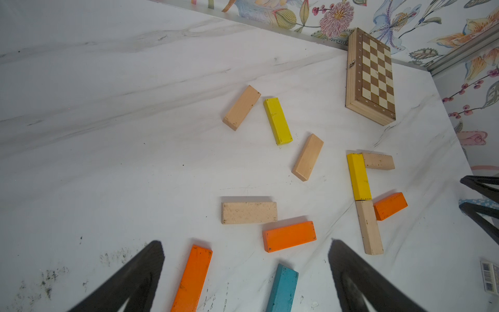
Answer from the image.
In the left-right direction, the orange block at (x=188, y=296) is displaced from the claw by 3 inches left.
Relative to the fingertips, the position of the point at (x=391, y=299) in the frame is lower.
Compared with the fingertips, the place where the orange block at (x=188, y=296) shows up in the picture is lower.
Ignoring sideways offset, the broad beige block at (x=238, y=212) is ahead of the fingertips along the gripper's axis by 5 inches.
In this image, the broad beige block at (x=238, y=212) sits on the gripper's left.
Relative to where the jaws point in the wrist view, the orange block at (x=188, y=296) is 6 inches down.
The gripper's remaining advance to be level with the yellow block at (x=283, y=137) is 9 inches.
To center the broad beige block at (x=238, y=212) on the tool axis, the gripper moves 1 inch left and 4 inches down.
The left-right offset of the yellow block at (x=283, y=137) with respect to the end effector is 3 inches right.
